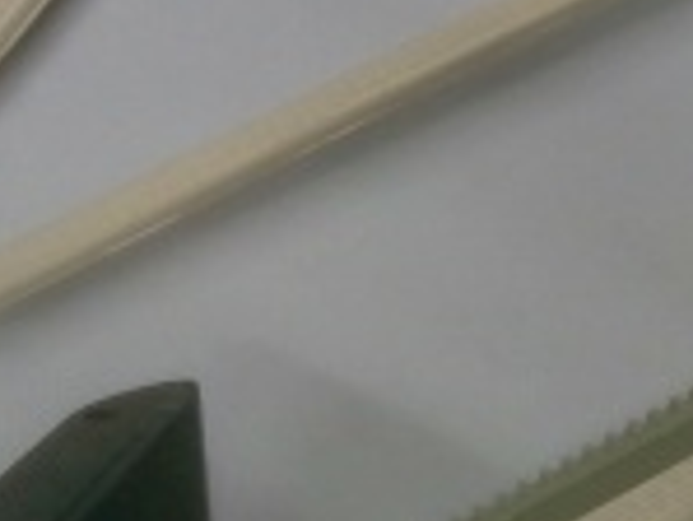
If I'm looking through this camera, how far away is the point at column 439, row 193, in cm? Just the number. 11.7
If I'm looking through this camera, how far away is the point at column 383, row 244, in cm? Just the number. 11.6
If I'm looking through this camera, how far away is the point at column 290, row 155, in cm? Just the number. 12.1
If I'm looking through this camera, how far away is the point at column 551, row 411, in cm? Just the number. 10.4
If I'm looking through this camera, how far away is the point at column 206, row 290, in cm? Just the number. 11.7
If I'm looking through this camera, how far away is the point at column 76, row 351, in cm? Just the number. 11.8
